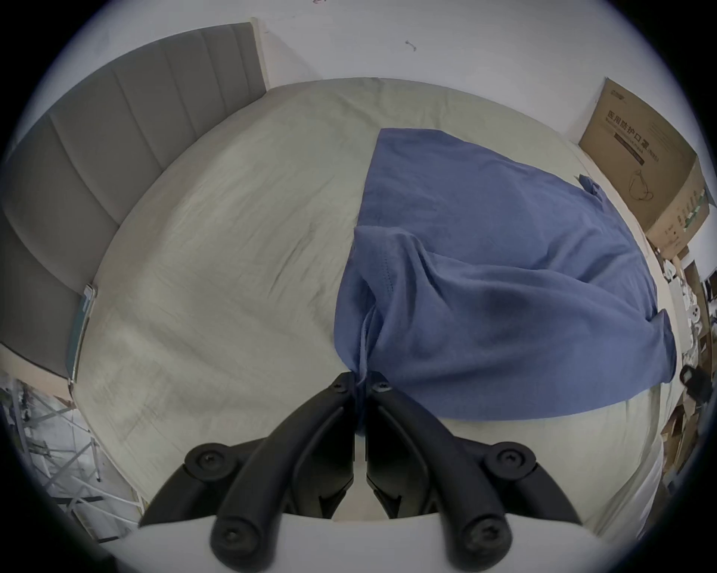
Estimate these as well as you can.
The z-distance from the camera to the spot at pixel column 235, row 140 is 0.30 m.
Comparing the spot at pixel column 312, row 243 with the spot at pixel column 397, row 302, the nearer to the camera is the spot at pixel column 397, row 302.
The spot at pixel column 477, row 278 lies at roughly 0.15 m from the camera.
Between the spot at pixel column 469, row 119 and the spot at pixel column 334, row 241, the more distant from the lens is the spot at pixel column 469, row 119.
